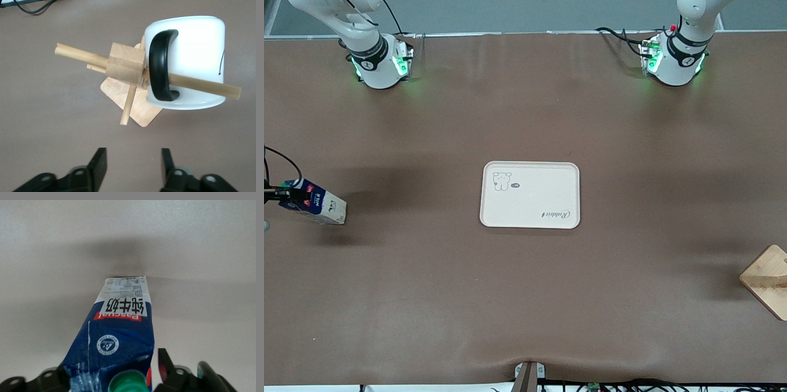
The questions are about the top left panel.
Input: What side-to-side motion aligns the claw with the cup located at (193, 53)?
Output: right: 5.3 cm
